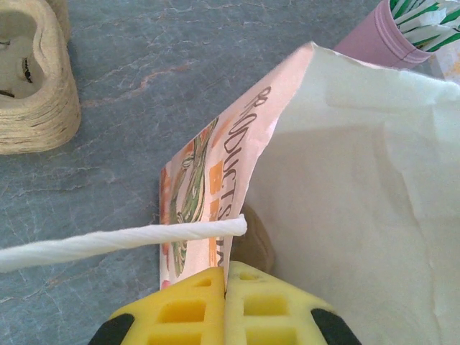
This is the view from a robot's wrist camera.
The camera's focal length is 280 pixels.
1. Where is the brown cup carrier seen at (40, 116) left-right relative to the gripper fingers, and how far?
left 0.146 metres
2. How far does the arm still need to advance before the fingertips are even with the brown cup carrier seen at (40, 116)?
0.141 metres
